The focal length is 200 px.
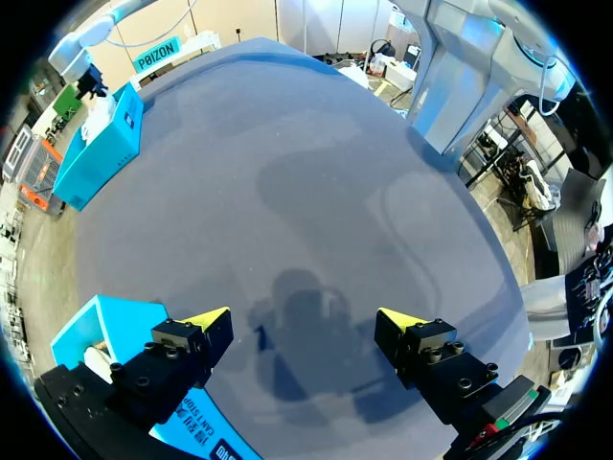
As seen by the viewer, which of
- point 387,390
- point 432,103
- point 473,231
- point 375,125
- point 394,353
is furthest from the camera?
point 432,103

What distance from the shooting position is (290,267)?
289 mm

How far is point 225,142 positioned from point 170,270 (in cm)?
27.6

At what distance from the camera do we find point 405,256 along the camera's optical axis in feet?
0.968

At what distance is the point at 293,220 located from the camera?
0.312 m

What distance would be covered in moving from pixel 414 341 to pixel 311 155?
13.77 inches

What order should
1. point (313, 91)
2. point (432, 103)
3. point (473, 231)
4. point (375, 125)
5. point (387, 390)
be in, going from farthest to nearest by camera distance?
point (432, 103) → point (313, 91) → point (375, 125) → point (473, 231) → point (387, 390)

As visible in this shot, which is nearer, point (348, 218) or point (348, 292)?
point (348, 292)

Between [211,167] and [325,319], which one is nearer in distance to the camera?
[325,319]

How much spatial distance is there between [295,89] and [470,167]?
1820 millimetres

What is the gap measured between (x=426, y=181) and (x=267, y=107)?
1.288ft

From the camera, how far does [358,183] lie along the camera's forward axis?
13.29 inches

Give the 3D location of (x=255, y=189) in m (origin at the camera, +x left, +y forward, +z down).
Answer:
(0.084, 0.332, -0.077)

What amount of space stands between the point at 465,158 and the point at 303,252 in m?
2.003

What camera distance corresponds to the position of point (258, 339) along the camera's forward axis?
253mm

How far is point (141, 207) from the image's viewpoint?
0.321 metres

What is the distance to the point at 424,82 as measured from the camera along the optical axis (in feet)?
1.673

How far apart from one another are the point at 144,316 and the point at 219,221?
19.5cm

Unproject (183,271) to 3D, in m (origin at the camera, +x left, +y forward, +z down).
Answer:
(0.197, 0.282, 0.060)

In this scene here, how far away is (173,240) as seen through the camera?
300mm

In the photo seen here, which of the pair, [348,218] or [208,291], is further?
[348,218]

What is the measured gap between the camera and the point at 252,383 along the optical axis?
0.229m

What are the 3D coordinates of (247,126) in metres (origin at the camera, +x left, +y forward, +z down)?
(0.126, 0.388, -0.239)
